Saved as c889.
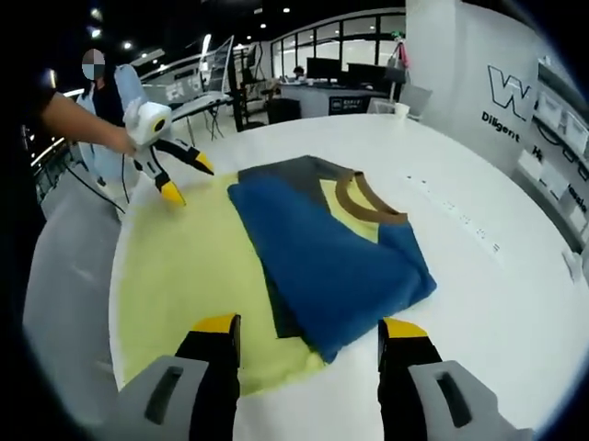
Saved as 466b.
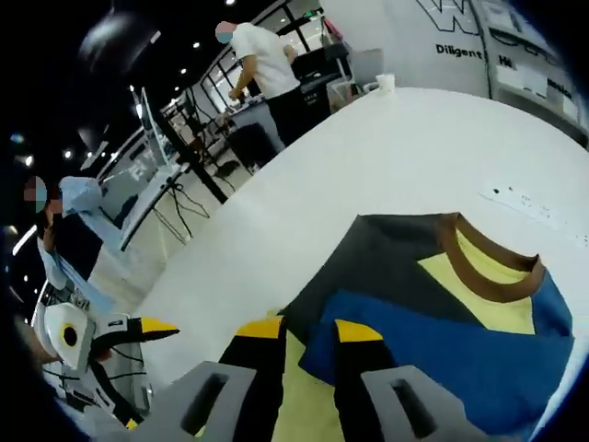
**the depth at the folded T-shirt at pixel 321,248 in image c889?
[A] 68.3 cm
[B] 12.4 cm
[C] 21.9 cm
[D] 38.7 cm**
[C] 21.9 cm

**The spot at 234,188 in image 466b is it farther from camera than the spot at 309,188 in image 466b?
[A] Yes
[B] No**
[A] Yes

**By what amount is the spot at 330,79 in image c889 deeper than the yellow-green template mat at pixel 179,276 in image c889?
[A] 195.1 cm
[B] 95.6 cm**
[A] 195.1 cm

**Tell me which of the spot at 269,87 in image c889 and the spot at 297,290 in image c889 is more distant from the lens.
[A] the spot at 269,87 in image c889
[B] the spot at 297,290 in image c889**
[A] the spot at 269,87 in image c889

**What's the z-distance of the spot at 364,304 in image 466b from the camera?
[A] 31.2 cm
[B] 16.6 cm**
[B] 16.6 cm

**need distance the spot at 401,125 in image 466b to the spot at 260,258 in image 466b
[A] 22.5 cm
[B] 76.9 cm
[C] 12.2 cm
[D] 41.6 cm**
[D] 41.6 cm

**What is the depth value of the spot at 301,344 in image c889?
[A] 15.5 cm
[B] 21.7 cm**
[A] 15.5 cm

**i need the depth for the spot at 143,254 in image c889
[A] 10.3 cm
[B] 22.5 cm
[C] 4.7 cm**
[B] 22.5 cm

